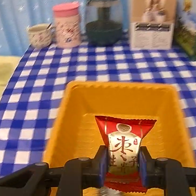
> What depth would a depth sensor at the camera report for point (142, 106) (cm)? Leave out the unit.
39.3
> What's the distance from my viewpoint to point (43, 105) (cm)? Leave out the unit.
44.4
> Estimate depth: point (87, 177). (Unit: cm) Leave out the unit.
9.3
